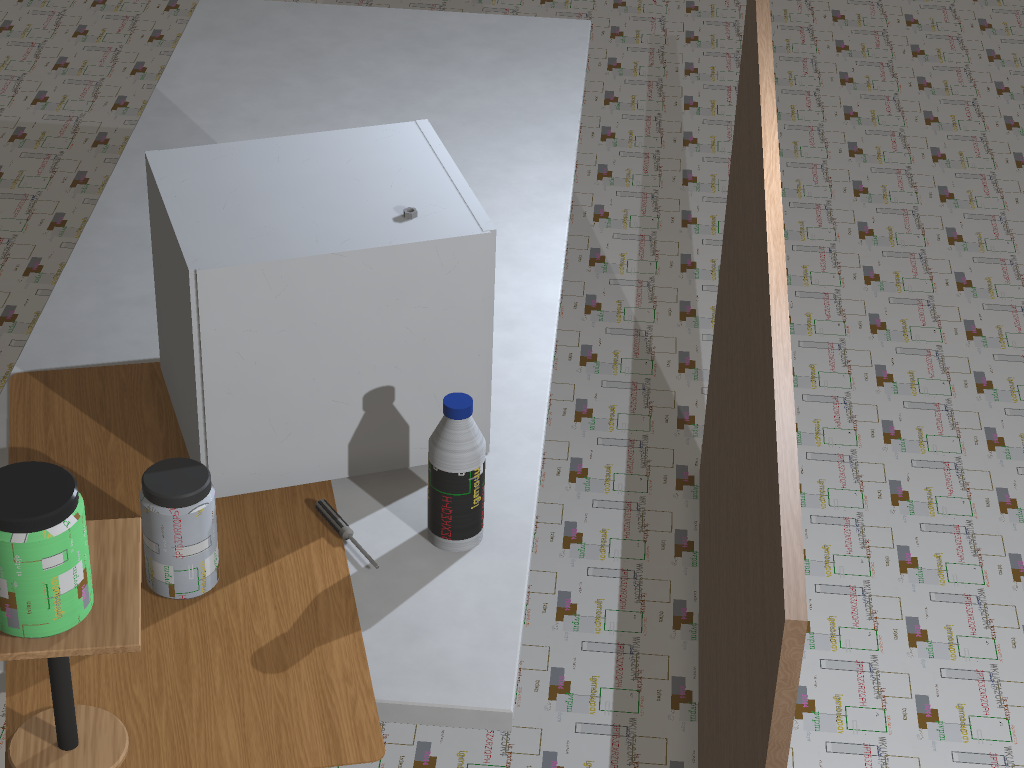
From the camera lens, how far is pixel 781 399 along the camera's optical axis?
214.5 centimetres

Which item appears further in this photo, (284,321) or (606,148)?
(606,148)

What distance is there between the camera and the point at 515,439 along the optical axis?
2319mm

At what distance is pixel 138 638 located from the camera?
1728 mm

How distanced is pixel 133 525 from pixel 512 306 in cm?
80.6

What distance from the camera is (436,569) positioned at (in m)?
2.124

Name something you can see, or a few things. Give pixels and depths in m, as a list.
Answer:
- bottle (456,477): 2.096 m

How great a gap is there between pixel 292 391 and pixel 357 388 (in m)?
0.070

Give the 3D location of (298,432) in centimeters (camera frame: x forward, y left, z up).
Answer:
(219.6, 22.4, -5.1)

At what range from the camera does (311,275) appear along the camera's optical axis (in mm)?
2096

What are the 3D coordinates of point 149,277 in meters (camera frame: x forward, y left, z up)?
(2.582, 0.447, 0.131)

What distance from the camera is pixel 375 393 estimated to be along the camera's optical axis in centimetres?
219.9

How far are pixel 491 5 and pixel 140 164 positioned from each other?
272.5 centimetres

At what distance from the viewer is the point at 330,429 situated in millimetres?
2206

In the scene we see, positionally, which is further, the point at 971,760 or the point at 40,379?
the point at 971,760

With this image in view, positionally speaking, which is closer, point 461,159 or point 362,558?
point 362,558

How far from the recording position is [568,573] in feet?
11.451

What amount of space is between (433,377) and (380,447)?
99 mm
